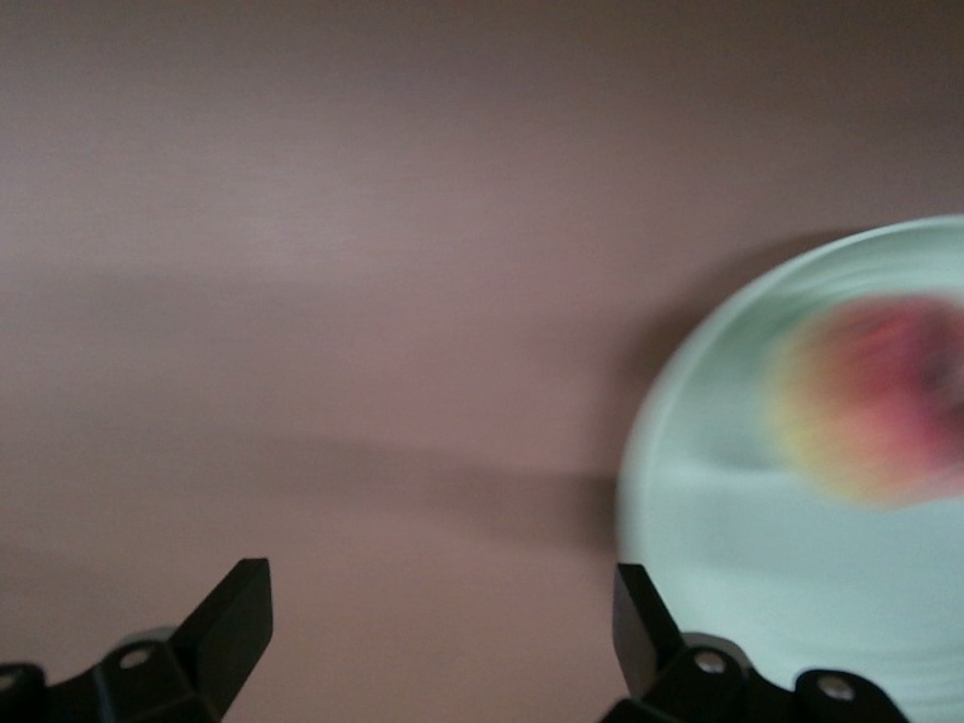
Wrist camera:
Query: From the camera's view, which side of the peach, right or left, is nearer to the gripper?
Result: left
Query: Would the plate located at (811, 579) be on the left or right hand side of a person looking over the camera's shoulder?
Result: right
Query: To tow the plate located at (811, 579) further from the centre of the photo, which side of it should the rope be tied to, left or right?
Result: right
